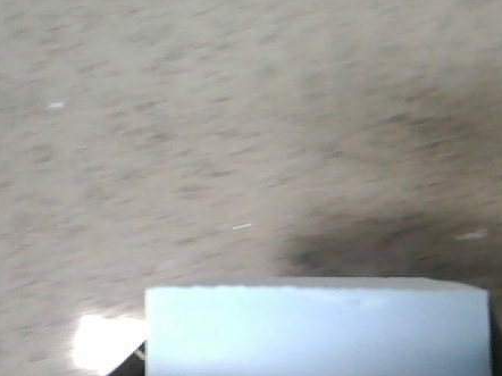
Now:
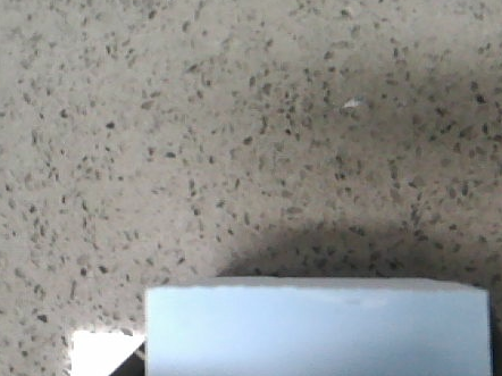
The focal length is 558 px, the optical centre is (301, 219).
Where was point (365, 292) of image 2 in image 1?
moved
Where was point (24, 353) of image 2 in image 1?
out of view
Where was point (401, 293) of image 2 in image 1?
moved
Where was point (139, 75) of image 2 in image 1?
out of view
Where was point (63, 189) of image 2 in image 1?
out of view
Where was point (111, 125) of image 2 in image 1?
out of view
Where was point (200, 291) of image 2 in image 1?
moved
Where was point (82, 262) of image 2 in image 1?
out of view
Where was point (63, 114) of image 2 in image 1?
out of view
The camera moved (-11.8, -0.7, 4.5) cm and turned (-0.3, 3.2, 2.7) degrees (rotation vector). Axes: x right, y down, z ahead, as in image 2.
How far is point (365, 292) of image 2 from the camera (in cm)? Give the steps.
Match in image 1: it moved, so can't triangulate
Estimated depth ~ 9.5 cm
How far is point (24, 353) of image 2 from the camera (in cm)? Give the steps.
Match in image 1: out of view, so can't triangulate
Estimated depth ~ 15.6 cm
